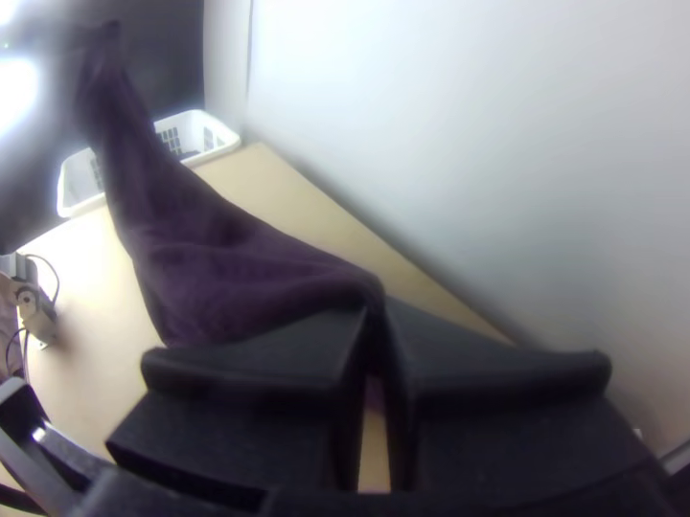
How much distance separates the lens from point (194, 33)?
1213mm

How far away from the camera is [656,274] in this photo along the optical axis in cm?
35.0

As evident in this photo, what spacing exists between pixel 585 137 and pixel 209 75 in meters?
1.60

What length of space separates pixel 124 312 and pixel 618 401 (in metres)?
0.97

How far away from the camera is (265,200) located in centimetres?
70.6

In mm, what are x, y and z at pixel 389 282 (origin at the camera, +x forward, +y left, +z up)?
(593, -80, -45)

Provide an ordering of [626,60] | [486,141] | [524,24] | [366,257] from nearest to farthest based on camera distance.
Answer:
[626,60]
[524,24]
[486,141]
[366,257]

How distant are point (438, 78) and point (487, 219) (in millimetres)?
280

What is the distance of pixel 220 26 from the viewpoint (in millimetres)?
1077

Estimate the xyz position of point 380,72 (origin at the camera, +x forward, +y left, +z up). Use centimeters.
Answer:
(60.6, -6.9, 38.7)

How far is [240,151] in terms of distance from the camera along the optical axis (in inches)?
32.55

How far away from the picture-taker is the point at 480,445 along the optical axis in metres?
0.03

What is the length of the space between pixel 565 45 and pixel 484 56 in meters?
0.14

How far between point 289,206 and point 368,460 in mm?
520

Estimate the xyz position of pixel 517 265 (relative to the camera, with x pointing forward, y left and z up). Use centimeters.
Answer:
(56.2, -32.2, -2.0)

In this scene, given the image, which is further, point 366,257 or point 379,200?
point 379,200

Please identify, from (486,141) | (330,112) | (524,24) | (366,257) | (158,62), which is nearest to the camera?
(524,24)

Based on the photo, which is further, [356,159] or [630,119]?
[356,159]

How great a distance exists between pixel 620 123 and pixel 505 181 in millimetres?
232

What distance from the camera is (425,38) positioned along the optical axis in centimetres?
49.0

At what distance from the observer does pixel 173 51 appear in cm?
120.5

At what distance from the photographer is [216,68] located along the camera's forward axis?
1250 mm

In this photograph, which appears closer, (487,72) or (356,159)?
(487,72)
